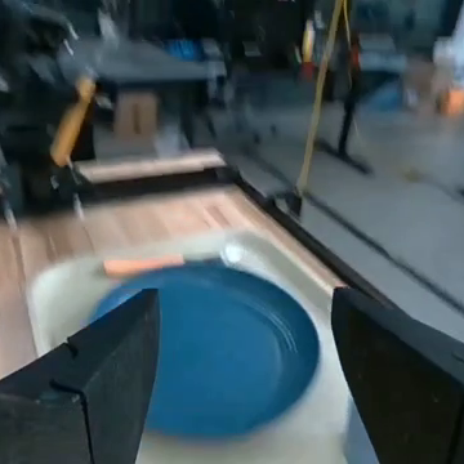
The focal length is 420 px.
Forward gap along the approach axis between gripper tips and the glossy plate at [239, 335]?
Approximately 31.9 centimetres.
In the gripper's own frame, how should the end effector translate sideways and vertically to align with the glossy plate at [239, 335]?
Right 2.2 centimetres, down 23.1 centimetres.
